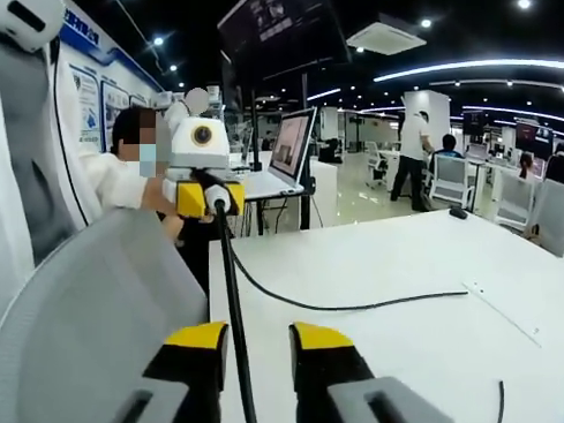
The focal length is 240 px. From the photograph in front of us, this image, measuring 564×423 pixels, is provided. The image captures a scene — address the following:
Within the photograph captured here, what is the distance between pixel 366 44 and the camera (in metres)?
2.762

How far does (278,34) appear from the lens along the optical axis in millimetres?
602

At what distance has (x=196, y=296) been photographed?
0.440 m

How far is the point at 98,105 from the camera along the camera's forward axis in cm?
189.0

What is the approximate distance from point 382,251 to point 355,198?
135.97 inches

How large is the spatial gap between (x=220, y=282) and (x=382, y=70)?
5492mm

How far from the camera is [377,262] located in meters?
0.598

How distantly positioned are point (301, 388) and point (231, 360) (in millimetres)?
302

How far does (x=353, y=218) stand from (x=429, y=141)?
1.658 metres

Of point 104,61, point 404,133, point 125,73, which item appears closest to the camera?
point 104,61

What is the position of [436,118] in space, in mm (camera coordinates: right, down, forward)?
(3919, -2331, 4870)

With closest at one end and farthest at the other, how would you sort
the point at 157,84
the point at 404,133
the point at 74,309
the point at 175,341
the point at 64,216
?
the point at 175,341
the point at 74,309
the point at 64,216
the point at 404,133
the point at 157,84

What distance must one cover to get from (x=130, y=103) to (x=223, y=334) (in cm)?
391.7

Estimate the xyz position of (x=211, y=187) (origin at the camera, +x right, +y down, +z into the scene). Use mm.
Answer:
(-64, -22, 215)

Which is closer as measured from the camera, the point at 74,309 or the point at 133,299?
the point at 74,309

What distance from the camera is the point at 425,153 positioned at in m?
3.050

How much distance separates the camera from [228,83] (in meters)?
1.366

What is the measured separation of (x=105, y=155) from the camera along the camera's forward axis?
0.327 m

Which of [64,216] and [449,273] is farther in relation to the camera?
[449,273]

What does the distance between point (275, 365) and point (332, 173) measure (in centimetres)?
203.0

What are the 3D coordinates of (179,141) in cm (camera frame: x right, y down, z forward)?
(-12.3, -8.7, 26.7)

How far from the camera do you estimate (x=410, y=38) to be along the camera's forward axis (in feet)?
7.465

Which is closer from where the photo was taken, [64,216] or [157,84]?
[64,216]
